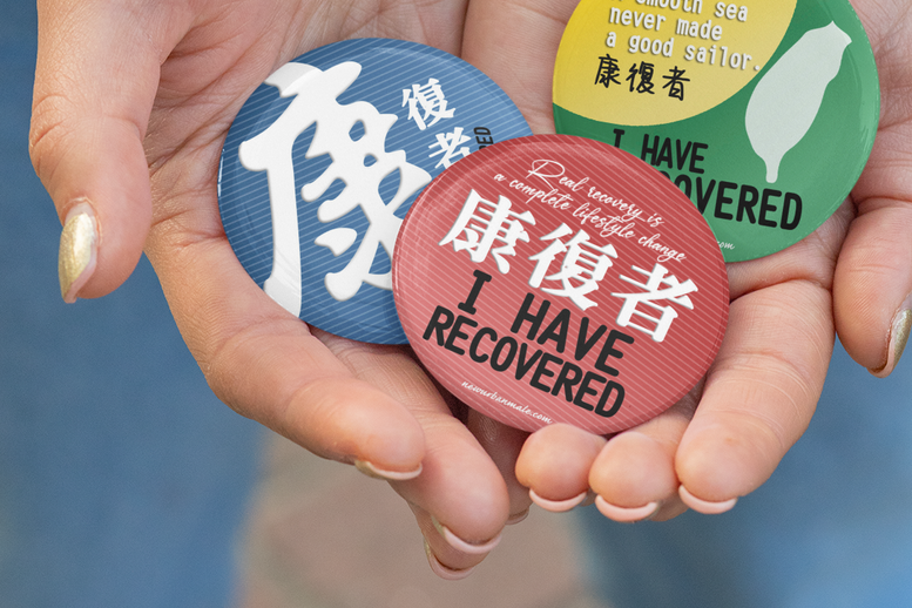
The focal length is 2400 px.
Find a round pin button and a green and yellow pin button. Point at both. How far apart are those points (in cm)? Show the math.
Round pin button: at (562, 286), depth ≈ 41.4 cm
Green and yellow pin button: at (727, 80), depth ≈ 43.4 cm
Offset across the image ≈ 4.7 cm
Depth offset = 43.4 − 41.4 = 2.0 cm
Distance = √(offset across the image² + depth offset²) = √(4.7² + 2.0²) = 5.1 cm
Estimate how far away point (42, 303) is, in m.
0.47
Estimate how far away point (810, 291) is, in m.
0.40
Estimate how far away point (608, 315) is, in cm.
41.0
